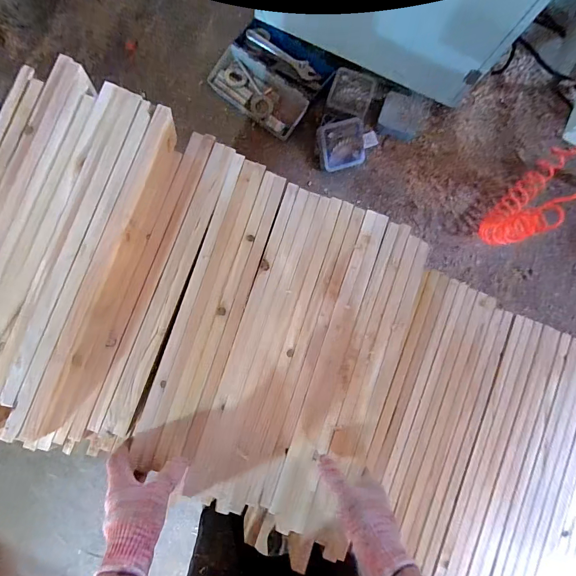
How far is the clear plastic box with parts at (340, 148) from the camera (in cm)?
123.0
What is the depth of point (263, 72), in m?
1.225
